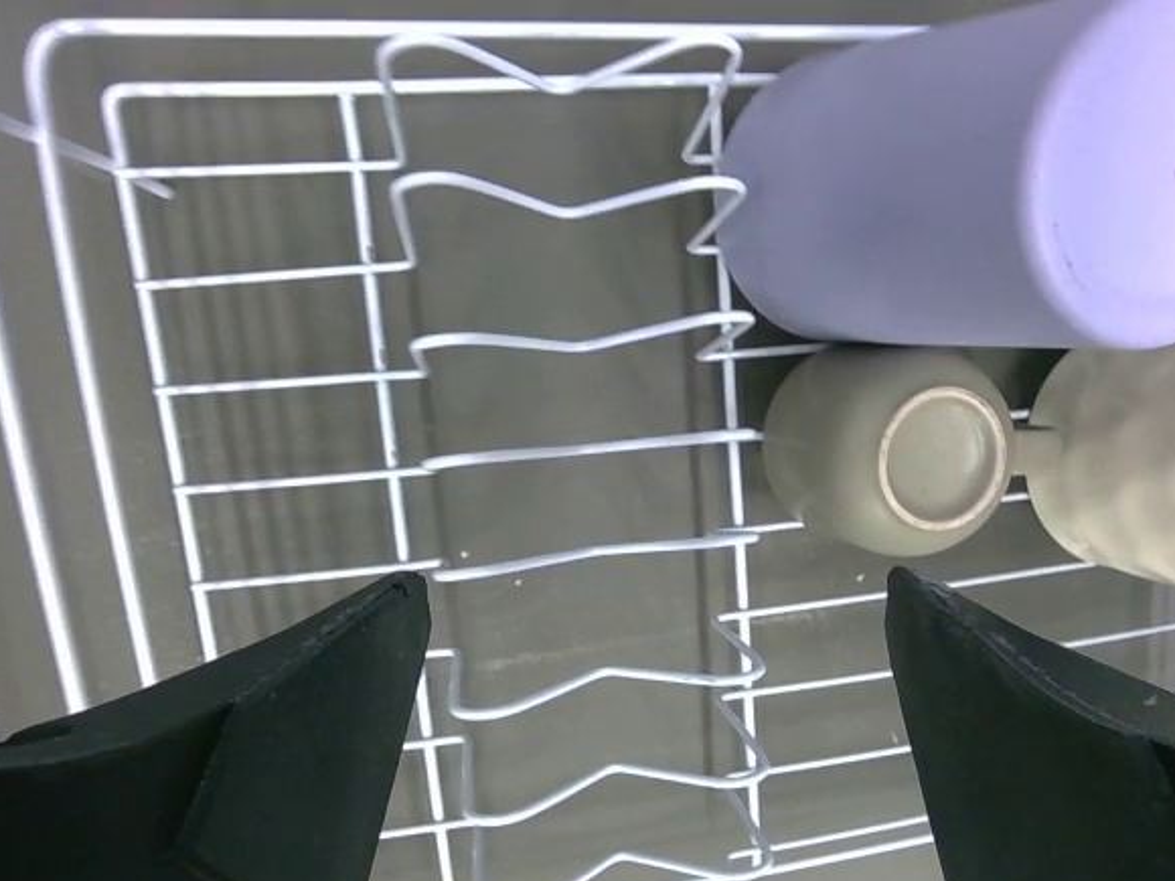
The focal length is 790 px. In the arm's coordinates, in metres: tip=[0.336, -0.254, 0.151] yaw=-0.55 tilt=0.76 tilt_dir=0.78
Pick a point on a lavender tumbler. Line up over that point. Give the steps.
Lavender tumbler: pixel (1054, 173)
Going straight down, the gripper lands at: (577, 493)
Error right in the picture ≈ 0.062 m
Error up in the picture ≈ 0.072 m
Picture right, in the arm's axes = (cos(yaw), sin(yaw)) = (cos(-0.55), sin(-0.55)) = (0.853, -0.523)
Picture up, in the arm's axes = (-sin(yaw), cos(yaw)) = (0.523, 0.853)
Move = error right * picture right + error up * picture up = 0.062 * (0.853, -0.523) + 0.072 * (0.523, 0.853) = (0.091, 0.029) m
New position = tip + move = (0.336, -0.254) + (0.091, 0.029) = (0.427, -0.225) m
Length of the move = sqrt(0.091^2 + 0.029^2) = 0.096 m
Lined up before the move (within 0.02 m)? 0.096 >= 0.02, so no
